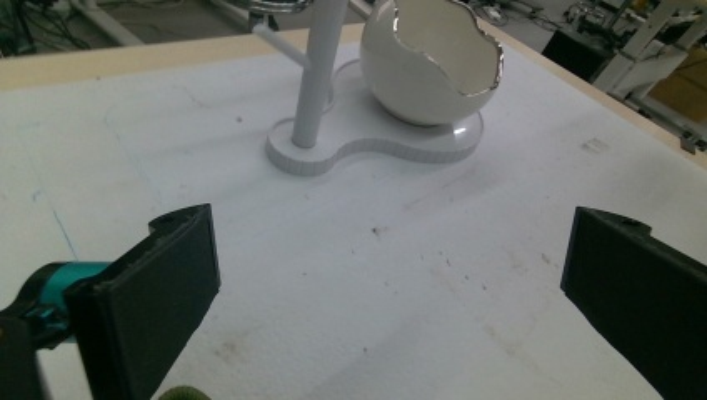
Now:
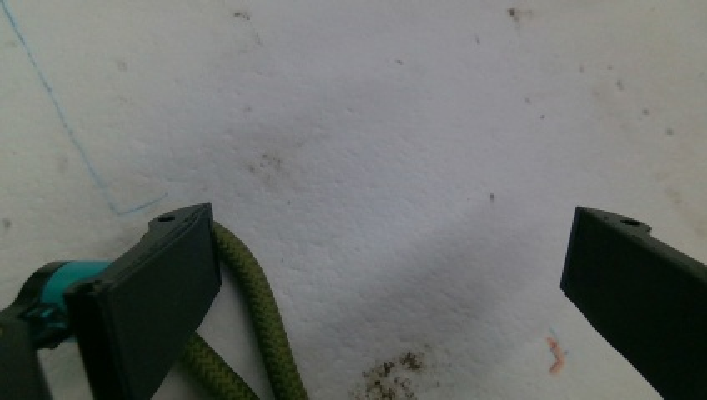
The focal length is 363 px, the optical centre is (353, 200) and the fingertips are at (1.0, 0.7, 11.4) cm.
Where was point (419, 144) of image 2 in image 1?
[318, 323]
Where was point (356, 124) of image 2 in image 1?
[278, 316]
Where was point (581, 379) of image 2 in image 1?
out of view
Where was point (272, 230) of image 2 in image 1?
[229, 390]
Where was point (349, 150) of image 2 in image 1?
[275, 333]
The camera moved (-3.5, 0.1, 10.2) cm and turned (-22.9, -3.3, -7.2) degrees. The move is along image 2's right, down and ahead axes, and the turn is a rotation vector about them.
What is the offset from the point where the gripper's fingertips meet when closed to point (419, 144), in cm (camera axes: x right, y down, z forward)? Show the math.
Match in image 1: (318, 323)
Lens distortion: small
Without the rotation = (318, 323) rotated by (22.9, 3.3, 7.2) degrees = (335, 170)
Disparity in x = 335 − 419 = -84 px
Pixels from centre = 335 − 353 = -18 px
Depth = (focal length × move right − pixels from centre × move ahead) / disparity = (363 × (-3.5) − (-18) × 10.2) / (-84) = (-1270.5 − (-183.6)) / (-84) = -1086.9 / (-84) = 12.9 cm
Right of the camera = (x − centre x) × depth / focal length = (419 − 353) × 12.9 / 363 = 2.3 cm
Down from the camera = (y − centre y) × depth / focal length = (144 − 200) × 12.9 / 363 = -2.0 cm
Offset = (right, down, depth) − fingertips = (2.3, -2.0, 12.9) − (1.0, 0.7, 11.4) = (1.3, -2.7, 1.5) cm
Between the fingers? no
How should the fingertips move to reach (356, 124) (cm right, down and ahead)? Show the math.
Match in image 1: (278, 316)
Lens distortion: small
Without the rotation = (278, 316) rotated by (22.9, 3.3, 7.2) degrees = (298, 159)
Disparity in x = 298 − 356 = -58 px
Pixels from centre = 298 − 353 = -55 px
Depth = (focal length × move right − pixels from centre × move ahead) / disparity = (363 × (-3.5) − (-55) × 10.2) / (-58) = (-1270.5 − (-561)) / (-58) = -709.5 / (-58) = 12.2 cm
Right of the camera = (x − centre x) × depth / focal length = (356 − 353) × 12.2 / 363 = 0.1 cm
Down from the camera = (y − centre y) × depth / focal length = (124 − 200) × 12.2 / 363 = -2.6 cm
Offset = (right, down, depth) − fingertips = (0.1, -2.6, 12.2) − (1.0, 0.7, 11.4) = (-0.9, -3.3, 0.8) cm
Between the fingers? no
